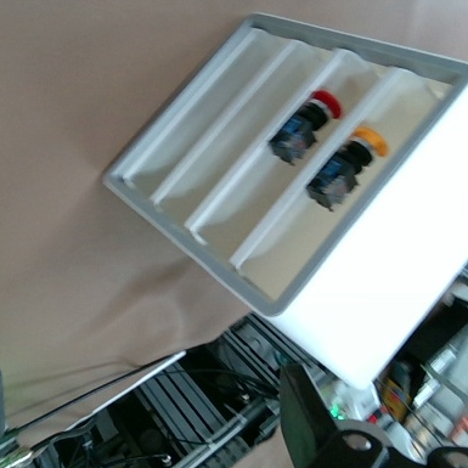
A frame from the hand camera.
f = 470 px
end effector lateral offset to the orange-capped at pixel (368, 137): right: 18.9 centimetres
offset from gripper axis to the red-capped at pixel (325, 99): right: 16.2 centimetres / up: 13.6 centimetres
the red-capped at pixel (325, 99) along-axis offset from fingertips: 32.3 centimetres
the orange-capped at pixel (368, 137) distance from lens: 43.2 centimetres
